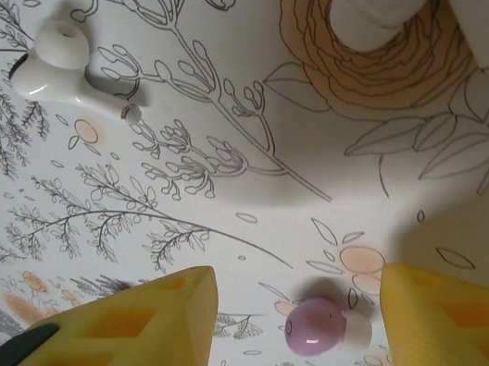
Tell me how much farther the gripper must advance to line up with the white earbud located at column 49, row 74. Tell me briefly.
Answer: That'd be 2.0 centimeters.
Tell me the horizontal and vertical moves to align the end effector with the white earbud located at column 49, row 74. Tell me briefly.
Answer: Roughly 6.2 centimeters left and 5.0 centimeters up.
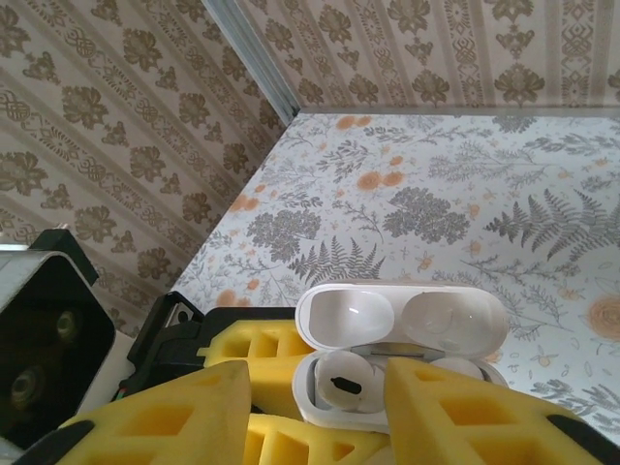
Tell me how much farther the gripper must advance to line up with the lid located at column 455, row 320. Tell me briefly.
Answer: That'd be 1.7 centimeters.
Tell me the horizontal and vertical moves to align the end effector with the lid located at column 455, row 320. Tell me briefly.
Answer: Roughly 4.0 centimeters right and 0.3 centimeters up.
